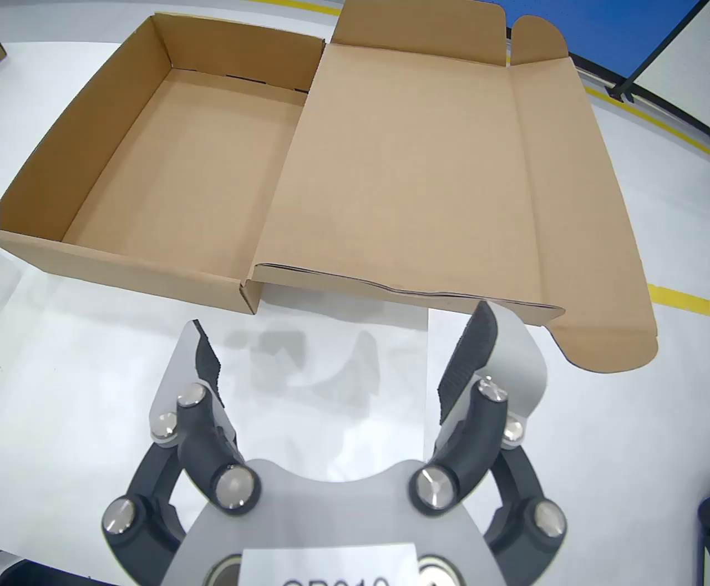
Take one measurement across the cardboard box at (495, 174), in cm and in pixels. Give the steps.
True size ≈ 27.5 cm
Endpoints: (299, 121), (625, 209)
Apparent size = √((625 − 299)² + (209 − 121)²) = 338 px
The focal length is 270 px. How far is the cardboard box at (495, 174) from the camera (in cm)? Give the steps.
Distance = focal length × true size ÷ apparent size = 270 × 27.5 ÷ 338 = 22.0 cm
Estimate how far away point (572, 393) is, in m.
0.853
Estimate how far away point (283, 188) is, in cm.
20.7
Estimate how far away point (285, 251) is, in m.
0.190
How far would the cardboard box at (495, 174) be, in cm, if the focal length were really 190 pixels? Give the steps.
Distance = focal length × true size ÷ apparent size = 190 × 27.5 ÷ 338 = 15.5 cm
